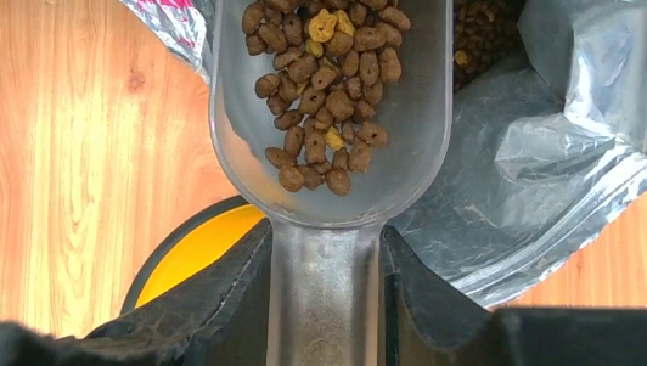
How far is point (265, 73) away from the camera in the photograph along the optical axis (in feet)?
0.458

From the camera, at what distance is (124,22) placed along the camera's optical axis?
0.356 meters

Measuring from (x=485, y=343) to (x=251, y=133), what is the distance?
0.359ft

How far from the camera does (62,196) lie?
13.59 inches

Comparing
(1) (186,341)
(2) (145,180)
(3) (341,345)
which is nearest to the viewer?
(1) (186,341)

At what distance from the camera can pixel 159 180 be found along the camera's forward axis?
0.354 meters

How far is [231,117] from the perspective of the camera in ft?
0.446

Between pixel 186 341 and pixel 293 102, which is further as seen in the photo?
pixel 293 102

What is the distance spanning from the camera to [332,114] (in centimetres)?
13.9

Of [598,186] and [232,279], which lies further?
[598,186]

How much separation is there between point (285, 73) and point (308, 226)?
4.1 cm

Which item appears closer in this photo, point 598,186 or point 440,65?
point 440,65

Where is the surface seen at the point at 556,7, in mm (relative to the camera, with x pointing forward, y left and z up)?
(202, -93, 70)

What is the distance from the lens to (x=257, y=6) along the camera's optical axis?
136mm

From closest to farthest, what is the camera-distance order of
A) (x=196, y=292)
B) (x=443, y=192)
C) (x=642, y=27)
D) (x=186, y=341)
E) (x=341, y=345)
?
(x=186, y=341) → (x=196, y=292) → (x=341, y=345) → (x=642, y=27) → (x=443, y=192)

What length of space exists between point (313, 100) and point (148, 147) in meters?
0.244

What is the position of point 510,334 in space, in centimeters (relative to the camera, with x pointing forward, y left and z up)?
(3.3, -1.2, -1.0)

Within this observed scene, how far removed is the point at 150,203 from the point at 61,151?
0.066m

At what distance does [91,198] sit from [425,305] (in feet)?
1.025

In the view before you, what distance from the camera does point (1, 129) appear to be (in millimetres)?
342

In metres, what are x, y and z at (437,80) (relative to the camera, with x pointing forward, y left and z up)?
(0.139, -0.031, 0.028)

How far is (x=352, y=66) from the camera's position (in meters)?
0.137

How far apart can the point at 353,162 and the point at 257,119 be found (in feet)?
0.092
